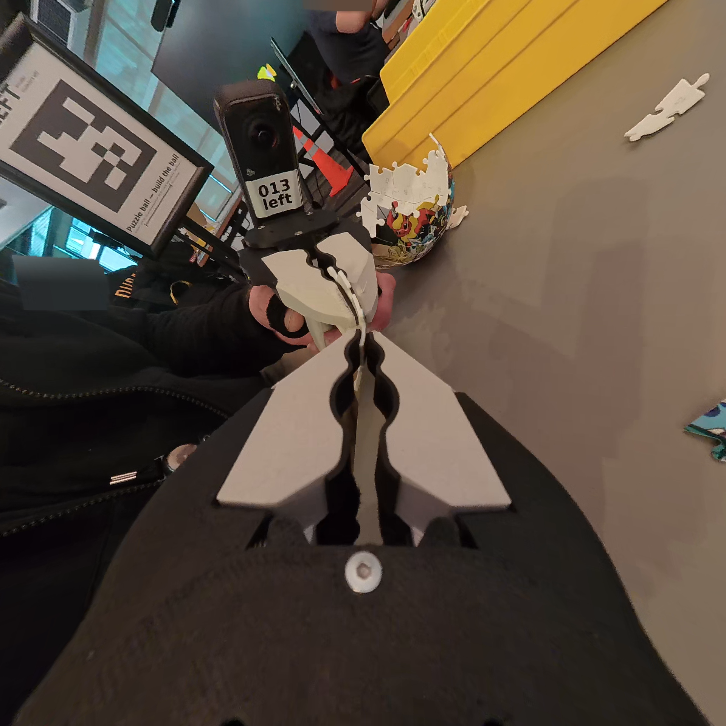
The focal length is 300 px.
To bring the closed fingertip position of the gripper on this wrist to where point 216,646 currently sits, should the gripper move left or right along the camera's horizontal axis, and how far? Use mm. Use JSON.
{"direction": "left", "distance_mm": 21}

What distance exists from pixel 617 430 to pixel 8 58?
36.12 inches

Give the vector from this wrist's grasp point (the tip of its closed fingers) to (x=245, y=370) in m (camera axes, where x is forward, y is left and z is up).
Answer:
(0.207, 0.139, -0.024)

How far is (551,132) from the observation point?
27.5 centimetres

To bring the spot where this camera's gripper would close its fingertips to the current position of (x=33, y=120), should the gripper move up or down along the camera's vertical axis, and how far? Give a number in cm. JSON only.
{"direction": "up", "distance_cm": 38.8}

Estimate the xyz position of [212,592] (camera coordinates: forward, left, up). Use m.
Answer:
(0.047, 0.023, -0.035)

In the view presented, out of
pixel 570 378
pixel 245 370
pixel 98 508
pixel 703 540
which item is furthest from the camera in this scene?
pixel 245 370

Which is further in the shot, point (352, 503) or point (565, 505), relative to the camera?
point (352, 503)

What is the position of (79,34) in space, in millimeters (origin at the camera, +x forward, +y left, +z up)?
(3154, 2935, 3400)

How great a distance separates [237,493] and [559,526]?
0.066 meters

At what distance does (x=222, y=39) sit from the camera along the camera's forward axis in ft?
8.538

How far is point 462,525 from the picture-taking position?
0.061m

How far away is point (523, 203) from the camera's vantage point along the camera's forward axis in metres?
0.259

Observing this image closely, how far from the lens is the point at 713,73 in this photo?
0.192 m

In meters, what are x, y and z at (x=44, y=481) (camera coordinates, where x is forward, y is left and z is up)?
(0.196, 0.205, -0.076)

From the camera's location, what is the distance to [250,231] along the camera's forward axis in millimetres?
238

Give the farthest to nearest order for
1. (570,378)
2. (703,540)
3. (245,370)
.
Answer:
(245,370) > (570,378) > (703,540)

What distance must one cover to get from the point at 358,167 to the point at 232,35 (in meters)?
2.196

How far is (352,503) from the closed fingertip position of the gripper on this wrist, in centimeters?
15.2

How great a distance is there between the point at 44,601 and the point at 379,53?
6.797 feet

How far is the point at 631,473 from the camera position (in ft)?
0.438

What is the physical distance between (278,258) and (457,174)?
0.917 ft

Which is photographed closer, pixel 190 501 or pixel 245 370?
pixel 190 501

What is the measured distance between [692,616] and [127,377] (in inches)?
14.92

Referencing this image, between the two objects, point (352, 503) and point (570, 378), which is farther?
point (352, 503)

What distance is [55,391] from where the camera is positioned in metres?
0.225

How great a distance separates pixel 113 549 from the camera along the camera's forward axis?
0.637 feet
